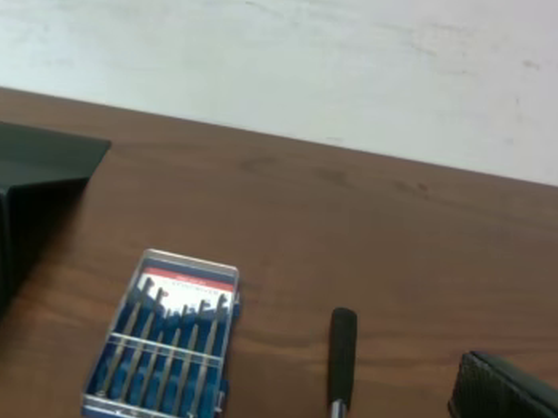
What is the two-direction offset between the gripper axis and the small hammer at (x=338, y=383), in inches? right by 3.2 in, down by 6.0 in
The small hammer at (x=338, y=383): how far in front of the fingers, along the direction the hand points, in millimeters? 165 mm
